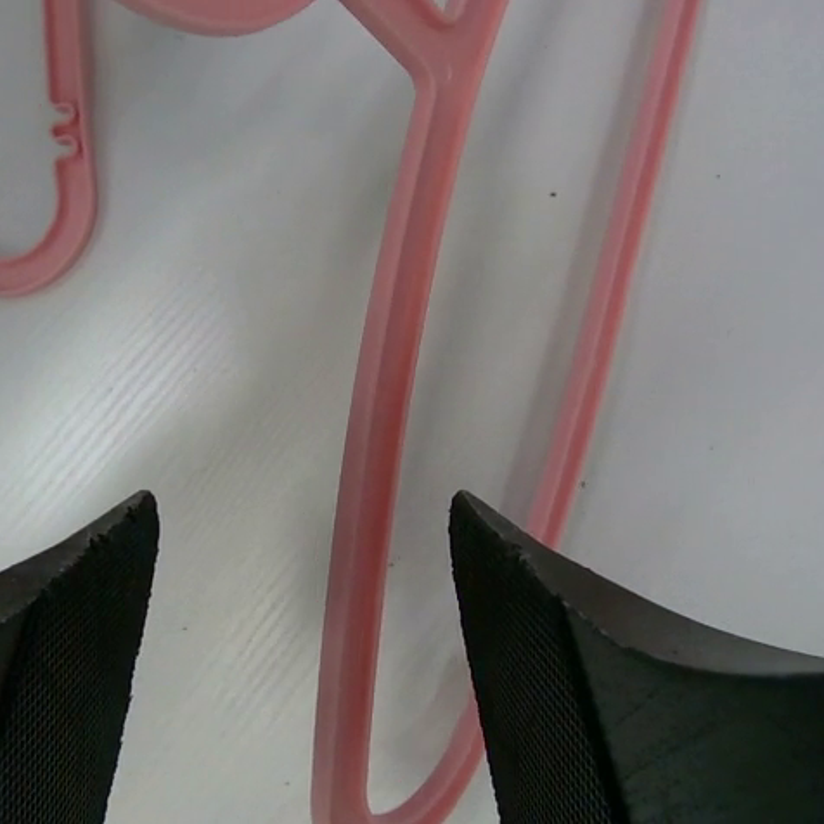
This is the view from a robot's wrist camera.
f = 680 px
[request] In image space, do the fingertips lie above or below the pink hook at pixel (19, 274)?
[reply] below
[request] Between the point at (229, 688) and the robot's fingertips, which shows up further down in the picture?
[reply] the point at (229, 688)
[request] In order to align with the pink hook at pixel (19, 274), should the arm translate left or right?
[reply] left
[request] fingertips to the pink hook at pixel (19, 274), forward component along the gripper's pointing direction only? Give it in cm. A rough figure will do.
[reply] 15 centimetres
